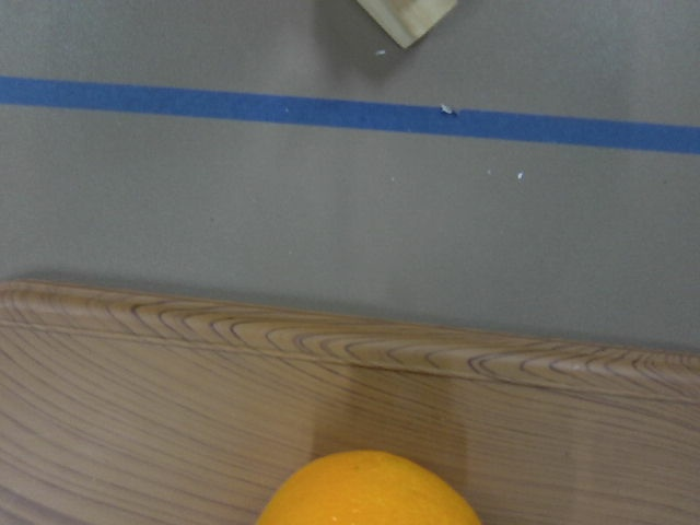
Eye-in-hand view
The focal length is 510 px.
More than 20 cm between the camera and the surface at (197, 474)?
No
the depth at the surface at (263, 100)?
Approx. 18.7 cm
Camera distance of the surface at (629, 488)?
Approx. 17.3 cm
Let me know the depth of the surface at (208, 181).
Approx. 18.7 cm
how far away is the surface at (575, 427) from the camera in this shot
Approx. 17.3 cm
Tell me how far into the scene the surface at (501, 71) sits, measured from the camera.
Approx. 18.7 cm
Could you estimate how far the surface at (469, 364) is from the camera?
Approx. 17.3 cm
